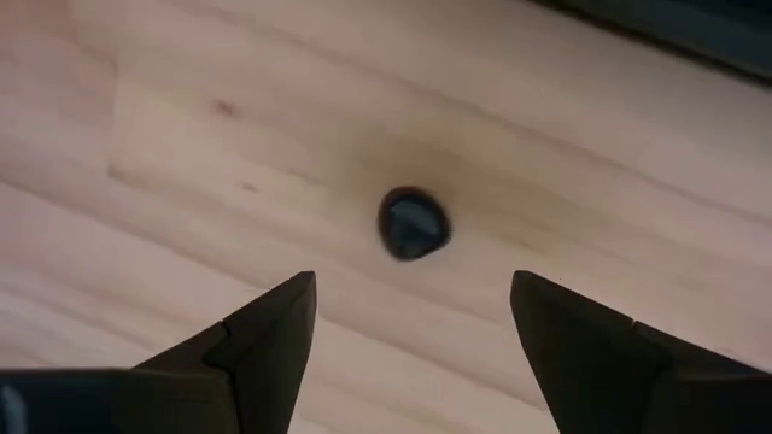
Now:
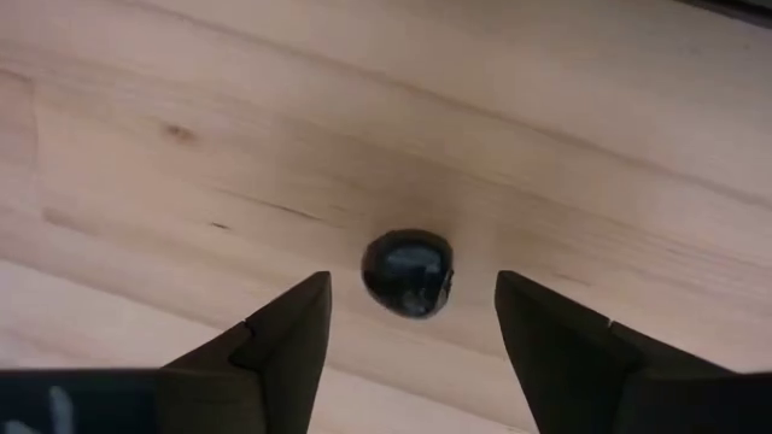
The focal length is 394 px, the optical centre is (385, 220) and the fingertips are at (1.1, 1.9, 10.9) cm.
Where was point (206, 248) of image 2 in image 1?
[237, 207]
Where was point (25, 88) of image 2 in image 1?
[111, 67]
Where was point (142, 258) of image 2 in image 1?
[184, 213]
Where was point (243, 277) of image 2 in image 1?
[265, 234]
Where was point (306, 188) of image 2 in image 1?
[327, 162]
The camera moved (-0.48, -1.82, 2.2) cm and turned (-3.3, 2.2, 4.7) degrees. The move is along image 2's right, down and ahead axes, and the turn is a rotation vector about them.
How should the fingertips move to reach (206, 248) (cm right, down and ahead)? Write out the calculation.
Same point in image 1: (237, 207)
Lens distortion: small
With the camera's turn undone = (237, 207) rotated by (3.3, -2.2, -4.7) degrees = (218, 197)
Parallax in y = 197 - 248 = -51 px
Pixels from centre = 197 - 220 = -23 px
Depth = (focal length · move down - pixels from centre · move ahead) / parallax = (394 · (-1.82) - (-23) · 2.2) / (-51) = (-717.08 - (-50.6)) / (-51) = -666.48 / (-51) = 13.1 cm
Right of the camera = (x - centre x) · depth / focal length = (206 - 385) · 13.1 / 394 = -6.0 cm
Down from the camera = (y - centre y) · depth / focal length = (248 - 220) · 13.1 / 394 = 0.9 cm
Offset = (right, down, depth) - fingertips = (-6.0, 0.9, 13.1) - (1.1, 1.9, 10.9) = (-7.1, -1.0, 2.2) cm
Between the fingers? no
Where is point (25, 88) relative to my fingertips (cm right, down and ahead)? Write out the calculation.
Same point in image 1: (111, 67)
Lens distortion: small
With the camera's turn undone = (111, 67) rotated by (3.3, -2.2, -4.7) degrees = (68, 60)
Parallax in x = 68 - 25 = 43 px
Pixels from centre = 68 - 385 = -317 px
Depth = (focal length · move right - pixels from centre · move ahead) / parallax = (394 · (-0.48) - (-317) · 2.2) / 43 = (-189.12 - (-697.4)) / 43 = 508.28 / 43 = 11.8 cm
Right of the camera = (x - centre x) · depth / focal length = (25 - 385) · 11.8 / 394 = -10.8 cm
Down from the camera = (y - centre y) · depth / focal length = (88 - 220) · 11.8 / 394 = -4.0 cm
Offset = (right, down, depth) - fingertips = (-10.8, -4.0, 11.8) - (1.1, 1.9, 10.9) = (-11.9, -5.9, 0.9) cm
Between the fingers? no
